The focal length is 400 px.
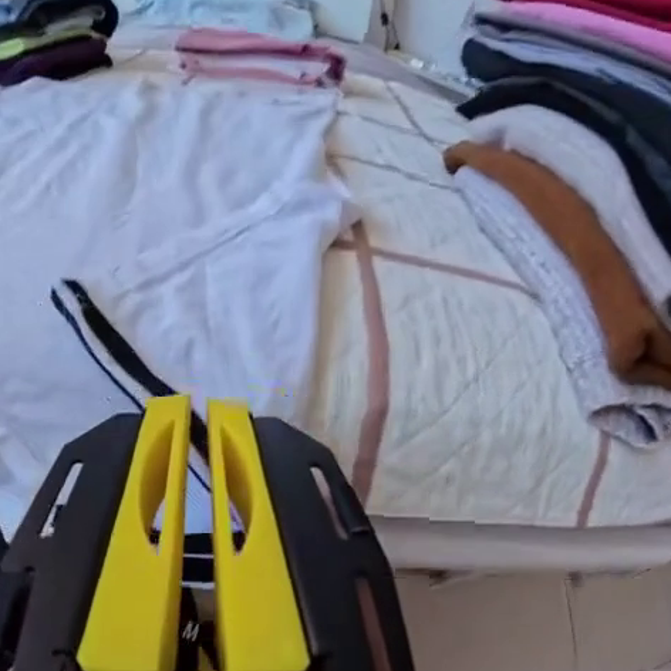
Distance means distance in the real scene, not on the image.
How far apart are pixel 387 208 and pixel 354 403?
0.718 ft

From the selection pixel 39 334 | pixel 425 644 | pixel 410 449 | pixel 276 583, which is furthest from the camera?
pixel 425 644

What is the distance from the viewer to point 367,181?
0.427 meters

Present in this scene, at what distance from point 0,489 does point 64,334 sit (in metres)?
0.115

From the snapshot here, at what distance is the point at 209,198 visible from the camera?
304 millimetres

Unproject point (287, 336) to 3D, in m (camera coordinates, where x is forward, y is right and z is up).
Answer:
(0.236, -0.027, 0.000)

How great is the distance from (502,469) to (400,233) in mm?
203

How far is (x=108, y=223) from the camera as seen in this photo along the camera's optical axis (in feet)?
0.843

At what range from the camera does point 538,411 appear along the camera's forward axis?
0.273m

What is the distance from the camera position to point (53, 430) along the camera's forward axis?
0.618 ft

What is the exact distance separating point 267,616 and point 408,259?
299 mm

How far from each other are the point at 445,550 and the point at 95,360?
0.298m

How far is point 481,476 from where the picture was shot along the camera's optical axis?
0.838 feet

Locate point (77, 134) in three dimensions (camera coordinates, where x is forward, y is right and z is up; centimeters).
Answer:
(36.5, -25.5, 24.4)

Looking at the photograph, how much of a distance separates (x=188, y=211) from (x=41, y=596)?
0.284 meters

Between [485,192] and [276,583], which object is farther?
[485,192]

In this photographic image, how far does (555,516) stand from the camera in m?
0.275

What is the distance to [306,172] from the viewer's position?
377mm

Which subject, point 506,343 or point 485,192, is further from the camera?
point 485,192

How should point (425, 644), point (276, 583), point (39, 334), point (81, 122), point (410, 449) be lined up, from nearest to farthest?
1. point (276, 583)
2. point (39, 334)
3. point (410, 449)
4. point (81, 122)
5. point (425, 644)

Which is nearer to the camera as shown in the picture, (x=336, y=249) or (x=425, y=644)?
(x=336, y=249)

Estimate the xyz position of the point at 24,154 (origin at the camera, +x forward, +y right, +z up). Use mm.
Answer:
(314, -286, 211)

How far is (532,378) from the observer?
0.285 meters
